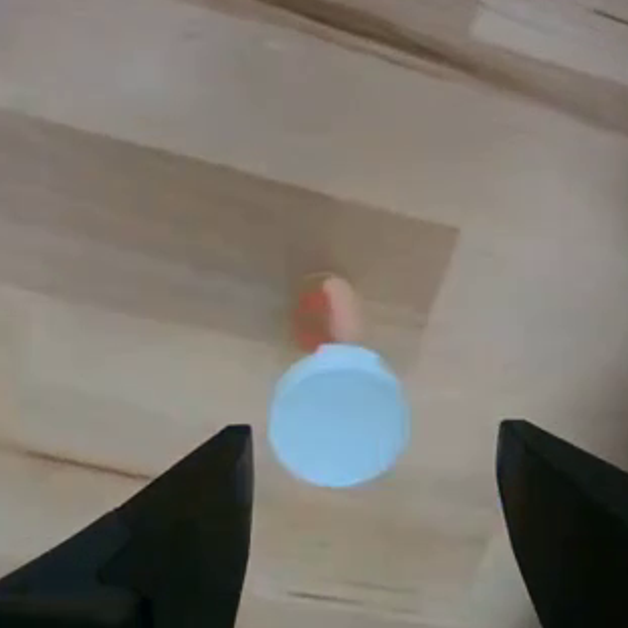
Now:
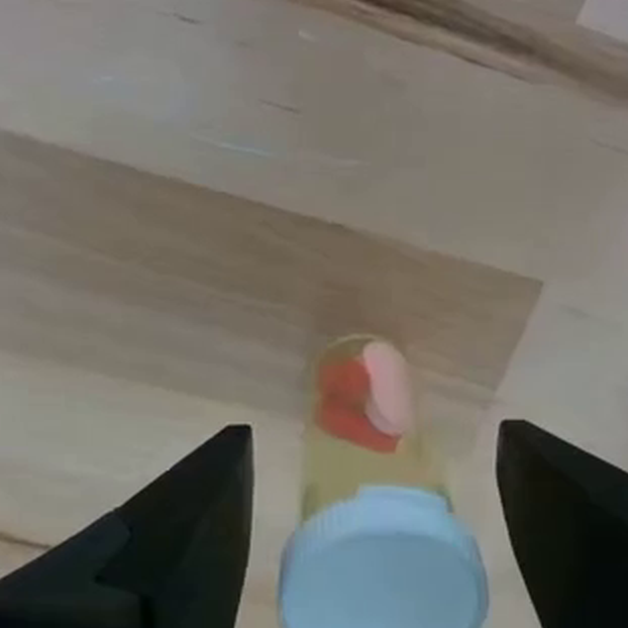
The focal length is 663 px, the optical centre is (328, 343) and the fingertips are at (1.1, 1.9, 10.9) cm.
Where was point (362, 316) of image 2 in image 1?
[321, 258]
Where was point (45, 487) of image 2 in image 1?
[75, 410]
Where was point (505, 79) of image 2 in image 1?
[422, 77]
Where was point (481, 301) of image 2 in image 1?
[412, 245]
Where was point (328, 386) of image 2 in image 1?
[297, 315]
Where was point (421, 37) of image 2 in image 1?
[359, 47]
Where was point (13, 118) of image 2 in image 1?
[55, 111]
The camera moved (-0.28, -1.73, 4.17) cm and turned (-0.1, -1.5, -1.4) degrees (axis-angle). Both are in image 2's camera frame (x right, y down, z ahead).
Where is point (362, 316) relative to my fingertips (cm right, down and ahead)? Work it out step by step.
In image 1: (321, 258)
Lens distortion: small
With the camera's turn undone = (321, 258) rotated by (0.1, 1.5, 1.4) degrees = (340, 257)
Shift in y = 257 − 316 = -59 px
Pixels from centre = 257 − 343 = -86 px
Depth = (focal length × move down − pixels from centre × move ahead) ÷ shift = (663 × (-1.73) − (-86) × 4.17) ÷ (-59) = (-1146.99 − (-358.62)) ÷ (-59) = -788.37 ÷ (-59) = 13.4 cm
Right of the camera = (x − centre x) × depth ÷ focal length = (362 − 328) × 13.4 ÷ 663 = 0.7 cm
Down from the camera = (y − centre y) × depth ÷ focal length = (316 − 343) × 13.4 ÷ 663 = -0.5 cm
From the fingertips = (right, down, depth) − fingertips = (0.7, -0.5, 13.4) − (1.1, 1.9, 10.9) = (-0.4, -2.4, 2.5) cm
Is that point where the fingertips would close? no
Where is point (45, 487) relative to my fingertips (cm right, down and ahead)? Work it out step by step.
In image 1: (75, 410)
Lens distortion: small
With the camera's turn undone = (75, 410) rotated by (0.1, 1.5, 1.4) degrees = (93, 402)
Shift in y = 402 − 487 = -85 px
Pixels from centre = 402 − 343 = 59 px
Depth = (focal length × move down − pixels from centre × move ahead) ÷ shift = (663 × (-1.73) − 59 × 4.17) ÷ (-85) = (-1146.99 − 246.03) ÷ (-85) = -1393.02 ÷ (-85) = 16.4 cm
Right of the camera = (x − centre x) × depth ÷ focal length = (45 − 328) × 16.4 ÷ 663 = -7.0 cm
Down from the camera = (y − centre y) × depth ÷ focal length = (487 − 343) × 16.4 ÷ 663 = 3.6 cm
From the fingertips = (right, down, depth) − fingertips = (-7.0, 3.6, 16.4) − (1.1, 1.9, 10.9) = (-8.1, 1.7, 5.5) cm
Is that point where the fingertips would close? no
